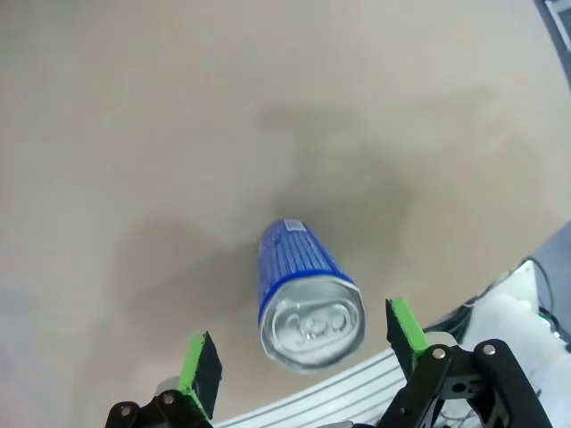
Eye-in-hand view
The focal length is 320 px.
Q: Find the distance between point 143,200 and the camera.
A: 24.7 cm.
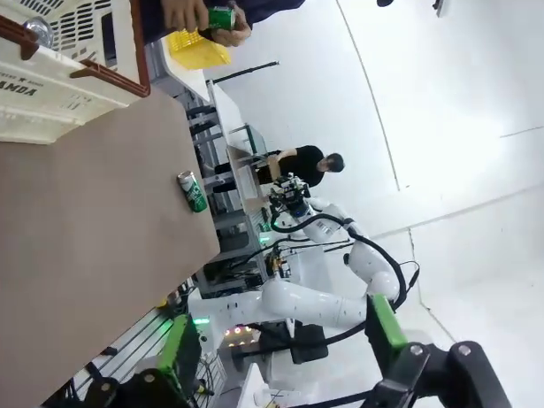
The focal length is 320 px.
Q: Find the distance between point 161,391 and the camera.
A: 9.0 cm.
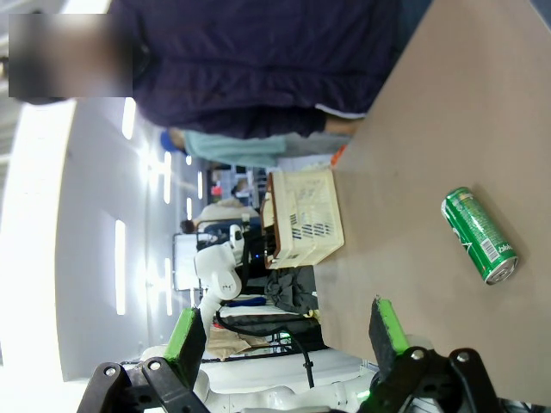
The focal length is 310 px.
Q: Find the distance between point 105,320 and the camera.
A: 232.3 cm.
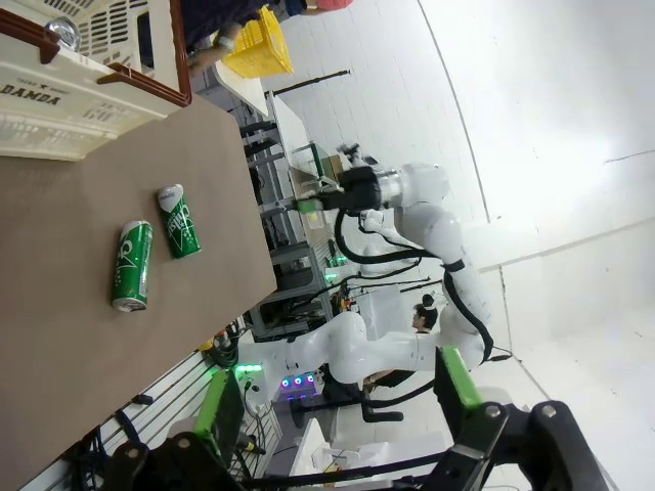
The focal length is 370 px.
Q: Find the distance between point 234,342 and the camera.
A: 103.5 cm.
